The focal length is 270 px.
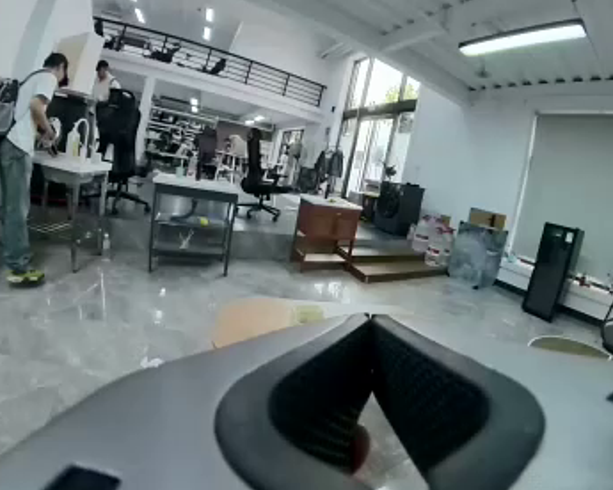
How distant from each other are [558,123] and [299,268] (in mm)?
3947

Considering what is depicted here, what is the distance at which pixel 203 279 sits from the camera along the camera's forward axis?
235.2 cm

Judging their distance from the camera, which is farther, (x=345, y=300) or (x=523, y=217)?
(x=523, y=217)

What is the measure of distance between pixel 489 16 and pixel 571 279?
309.1cm

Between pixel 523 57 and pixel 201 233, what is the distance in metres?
4.051

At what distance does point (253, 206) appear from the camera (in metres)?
3.638

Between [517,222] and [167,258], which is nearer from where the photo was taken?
[167,258]

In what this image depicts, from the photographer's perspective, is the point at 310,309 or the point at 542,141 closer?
the point at 310,309

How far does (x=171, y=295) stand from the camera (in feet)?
6.624

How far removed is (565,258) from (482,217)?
144.8 cm

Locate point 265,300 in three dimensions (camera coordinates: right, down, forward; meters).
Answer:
(-0.195, 0.266, 1.328)

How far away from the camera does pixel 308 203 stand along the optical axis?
2.804m

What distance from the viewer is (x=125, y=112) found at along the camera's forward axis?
6.935ft

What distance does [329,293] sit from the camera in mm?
2552

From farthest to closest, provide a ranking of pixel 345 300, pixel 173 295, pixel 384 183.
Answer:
pixel 384 183, pixel 345 300, pixel 173 295

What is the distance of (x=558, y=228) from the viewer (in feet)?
6.908

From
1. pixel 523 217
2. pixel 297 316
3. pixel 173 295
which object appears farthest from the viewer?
pixel 523 217

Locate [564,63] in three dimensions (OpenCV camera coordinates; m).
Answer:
(2.832, -1.950, 1.686)

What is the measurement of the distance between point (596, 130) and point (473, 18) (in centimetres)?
238.0

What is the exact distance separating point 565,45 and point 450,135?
2450 mm

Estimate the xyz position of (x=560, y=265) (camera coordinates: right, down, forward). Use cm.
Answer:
(260.3, 36.0, 210.3)

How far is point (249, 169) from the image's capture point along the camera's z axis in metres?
3.359

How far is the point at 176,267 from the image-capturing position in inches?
96.41
